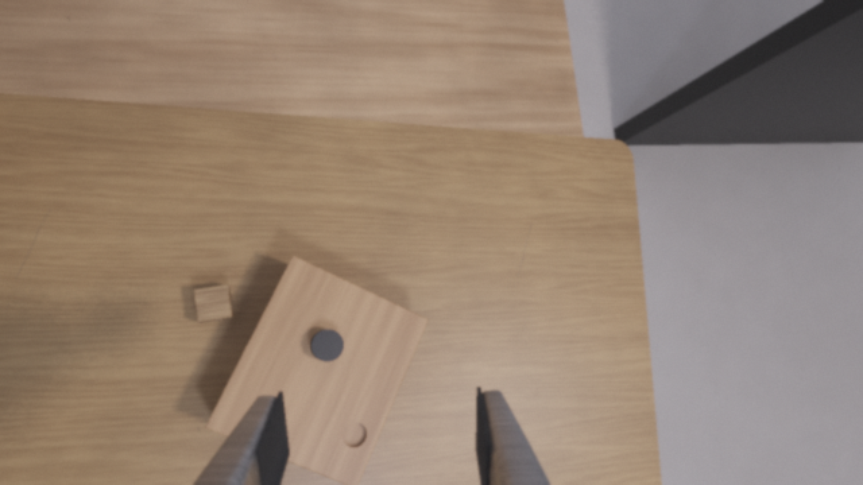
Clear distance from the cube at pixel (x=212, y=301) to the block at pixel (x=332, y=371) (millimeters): 15 mm
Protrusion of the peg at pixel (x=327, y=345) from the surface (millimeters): 11 mm
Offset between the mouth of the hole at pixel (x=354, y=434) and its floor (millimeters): 4 mm
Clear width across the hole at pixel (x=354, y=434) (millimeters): 14 mm
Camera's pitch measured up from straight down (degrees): 18°
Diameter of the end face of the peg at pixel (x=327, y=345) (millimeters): 17 mm
